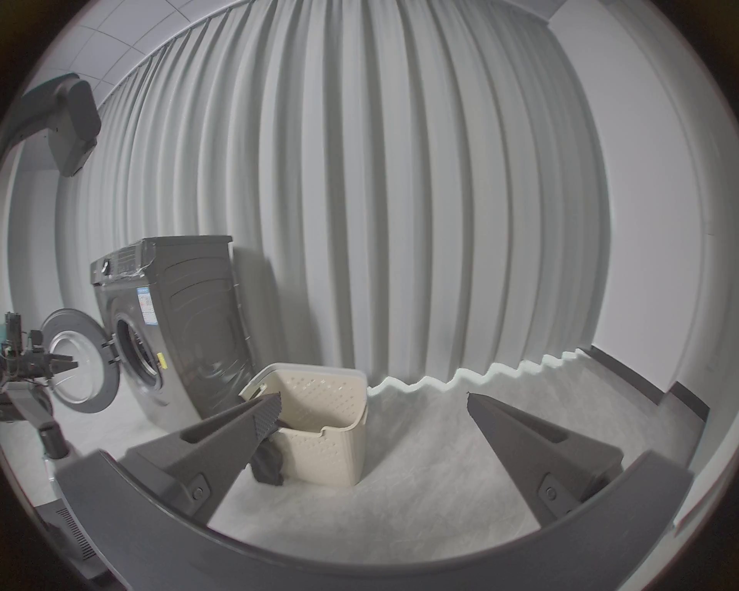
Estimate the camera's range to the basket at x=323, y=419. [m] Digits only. 0.735
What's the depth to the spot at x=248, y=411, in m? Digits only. 0.070
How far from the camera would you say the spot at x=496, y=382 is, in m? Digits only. 0.994
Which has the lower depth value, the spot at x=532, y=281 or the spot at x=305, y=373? spot at x=305, y=373
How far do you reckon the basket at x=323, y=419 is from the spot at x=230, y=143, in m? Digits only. 1.348
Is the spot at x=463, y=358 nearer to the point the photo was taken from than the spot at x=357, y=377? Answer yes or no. no
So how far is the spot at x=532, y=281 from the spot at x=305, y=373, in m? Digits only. 1.126
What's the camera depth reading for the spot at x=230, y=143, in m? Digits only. 0.701
